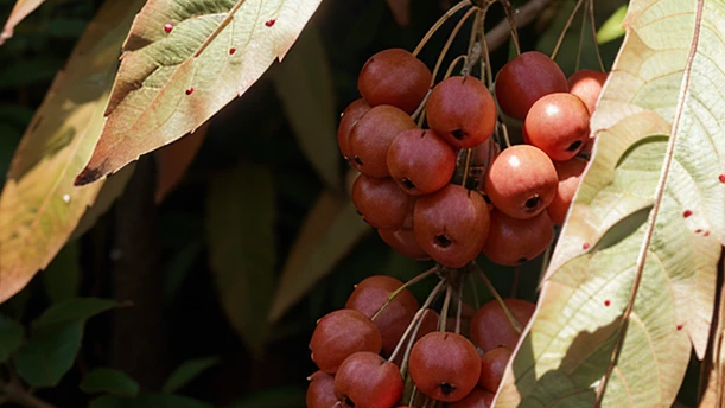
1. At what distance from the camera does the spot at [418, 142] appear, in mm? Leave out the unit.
183
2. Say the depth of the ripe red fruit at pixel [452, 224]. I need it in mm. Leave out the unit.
186
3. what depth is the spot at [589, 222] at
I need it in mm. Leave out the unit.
168
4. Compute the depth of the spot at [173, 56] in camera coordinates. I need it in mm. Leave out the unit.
182
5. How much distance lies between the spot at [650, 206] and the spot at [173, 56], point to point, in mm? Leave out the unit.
58
